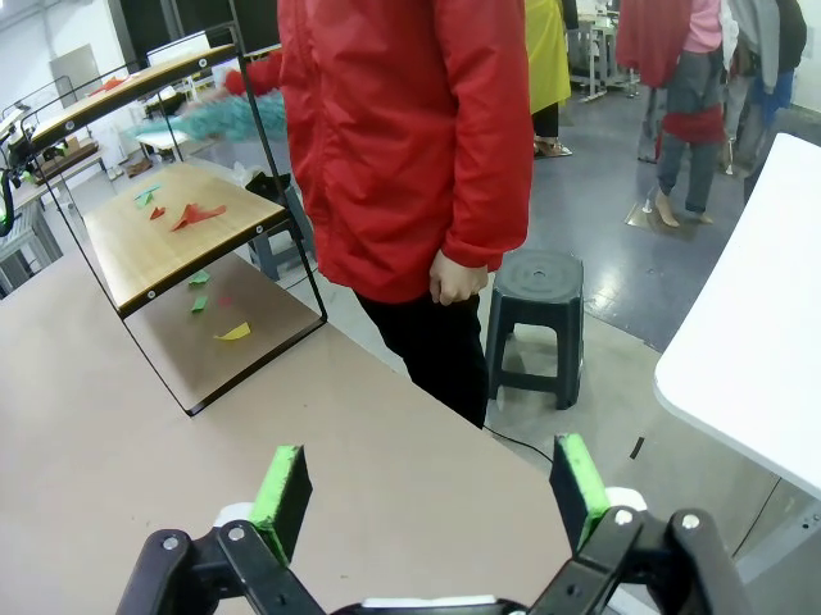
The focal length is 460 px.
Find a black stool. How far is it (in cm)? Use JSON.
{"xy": [533, 288], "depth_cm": 128.0}
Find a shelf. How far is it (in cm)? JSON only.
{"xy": [155, 236], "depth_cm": 48.3}
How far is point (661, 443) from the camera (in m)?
1.22
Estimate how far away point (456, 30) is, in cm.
44.7
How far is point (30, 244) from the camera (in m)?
1.62
